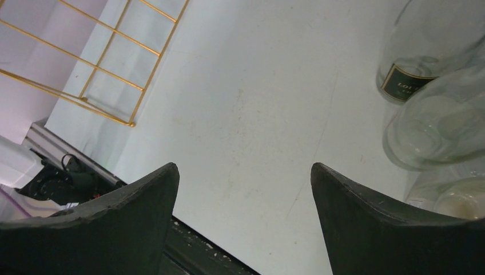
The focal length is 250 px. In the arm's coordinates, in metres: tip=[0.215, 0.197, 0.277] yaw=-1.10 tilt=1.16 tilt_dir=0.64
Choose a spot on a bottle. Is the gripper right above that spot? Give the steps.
Bottle: at (433, 137)
Where the gripper would land: (305, 186)
Gap right in the picture ≈ 0.140 m
Gap up in the picture ≈ 0.035 m
Picture right, in the arm's axes = (cos(yaw), sin(yaw)) = (cos(-1.10), sin(-1.10)) = (0.454, -0.891)
Picture up, in the arm's axes = (-sin(yaw), cos(yaw)) = (0.891, 0.454)
Move = gap right · picture right + gap up · picture up = 0.140 · (0.454, -0.891) + 0.035 · (0.891, 0.454) = (0.095, -0.109) m
Goal = tip + move = (0.215, 0.197) + (0.095, -0.109) = (0.310, 0.088) m
Distance to move = √(0.095² + (-0.109)²) = 0.145 m
Lined up (within 0.02 m)? 0.145 ≥ 0.02, so no
